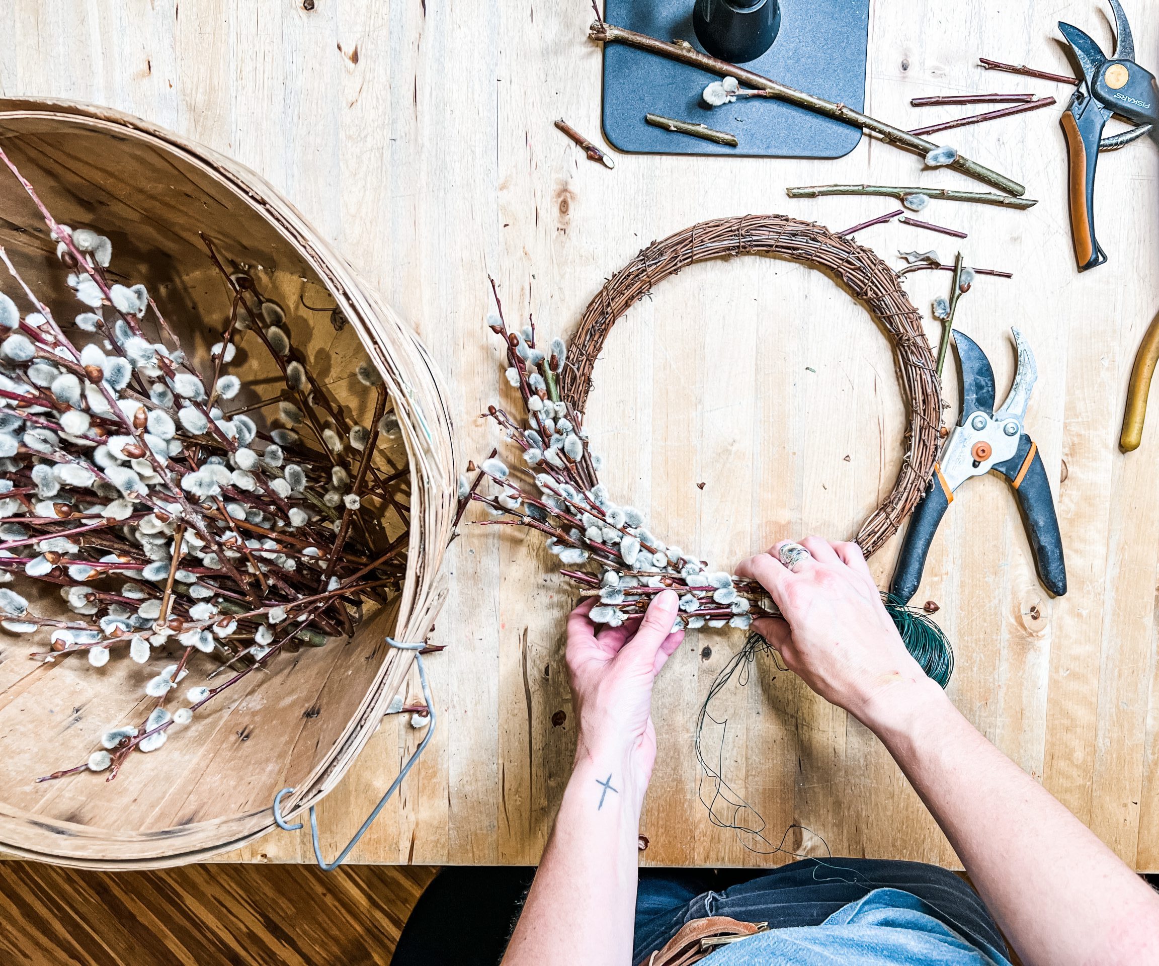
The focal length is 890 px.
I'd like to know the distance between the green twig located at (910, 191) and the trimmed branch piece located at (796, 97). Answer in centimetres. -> 10.0 centimetres
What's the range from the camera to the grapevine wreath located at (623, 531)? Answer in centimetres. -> 58.7 centimetres
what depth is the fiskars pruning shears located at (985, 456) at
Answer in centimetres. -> 61.3 centimetres
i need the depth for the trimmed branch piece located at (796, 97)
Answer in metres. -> 0.598 metres
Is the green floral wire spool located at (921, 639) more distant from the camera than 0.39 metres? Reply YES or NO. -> YES
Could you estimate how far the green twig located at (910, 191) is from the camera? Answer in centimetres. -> 60.7 centimetres
